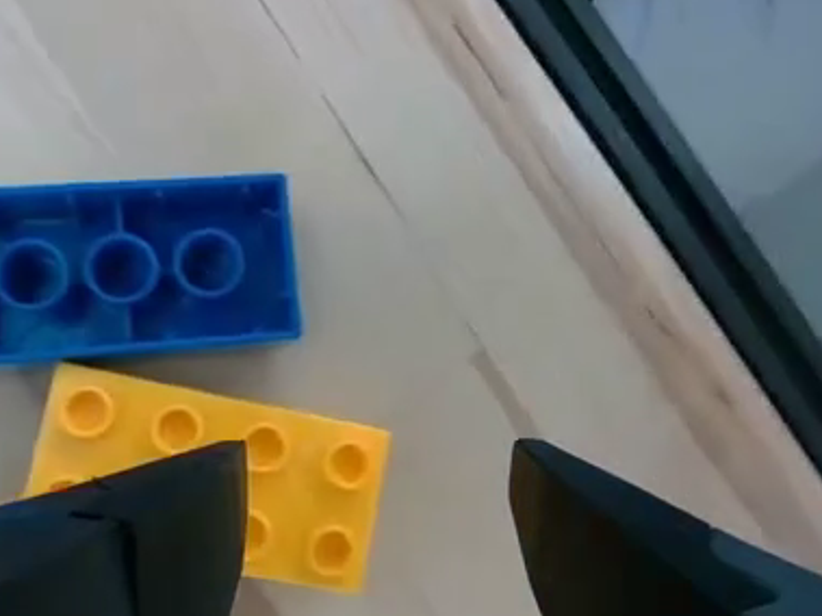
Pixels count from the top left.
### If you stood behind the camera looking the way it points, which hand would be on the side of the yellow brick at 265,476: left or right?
left

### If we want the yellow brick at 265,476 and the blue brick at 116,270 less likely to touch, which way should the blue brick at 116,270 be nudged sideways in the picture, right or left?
left

